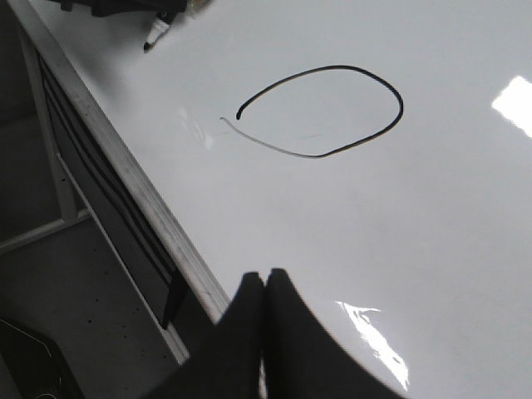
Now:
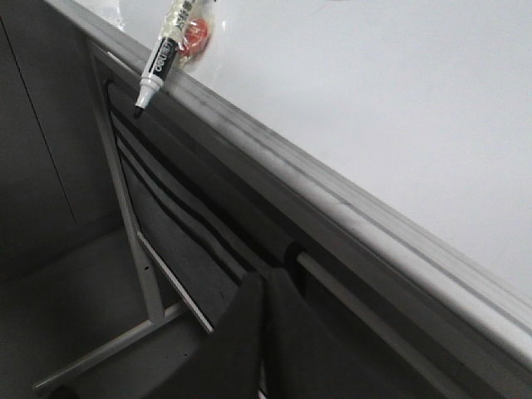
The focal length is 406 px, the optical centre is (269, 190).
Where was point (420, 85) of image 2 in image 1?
[268, 227]
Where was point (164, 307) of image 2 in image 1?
[77, 209]
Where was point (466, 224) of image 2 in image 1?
hidden
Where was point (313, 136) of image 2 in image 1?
[199, 234]
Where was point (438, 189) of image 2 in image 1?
hidden
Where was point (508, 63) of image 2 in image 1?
[314, 236]
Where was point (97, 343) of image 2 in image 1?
[9, 230]
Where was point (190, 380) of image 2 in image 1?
on the gripper
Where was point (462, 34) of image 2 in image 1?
[299, 203]
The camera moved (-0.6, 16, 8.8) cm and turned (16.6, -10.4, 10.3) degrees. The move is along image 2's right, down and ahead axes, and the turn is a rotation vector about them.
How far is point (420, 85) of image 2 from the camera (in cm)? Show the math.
Same point in image 1: (268, 227)
Lens distortion: small
Without the rotation = (268, 227) rotated by (-16.6, 10.4, -10.3) degrees = (364, 346)
Shift in y = 346 - 85 = 261 px
Pixels from centre = 346 - 190 = 156 px
Depth = (focal length · move down - pixels from centre · move ahead) / shift = (406 · 16 - 156 · 8.8) / 261 = (6496 - 1372.8) / 261 = 5123.2 / 261 = 19.6 cm
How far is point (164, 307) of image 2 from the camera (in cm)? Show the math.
Same point in image 1: (77, 209)
Lens distortion: small
Without the rotation = (77, 209) rotated by (-16.6, 10.4, -10.3) degrees = (168, 355)
Shift in y = 355 - 307 = 48 px
Pixels from centre = 355 - 190 = 165 px
Depth = (focal length · move down - pixels from centre · move ahead) / shift = (406 · 16 - 165 · 8.8) / 48 = (6496 - 1452) / 48 = 5044 / 48 = 105.1 cm
